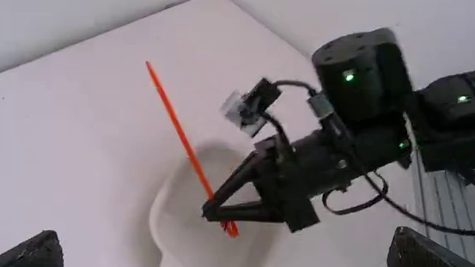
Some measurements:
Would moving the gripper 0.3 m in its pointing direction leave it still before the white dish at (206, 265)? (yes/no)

No

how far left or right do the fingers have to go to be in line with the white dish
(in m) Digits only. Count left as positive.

0.021

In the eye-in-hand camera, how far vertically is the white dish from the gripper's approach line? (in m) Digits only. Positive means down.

0.232

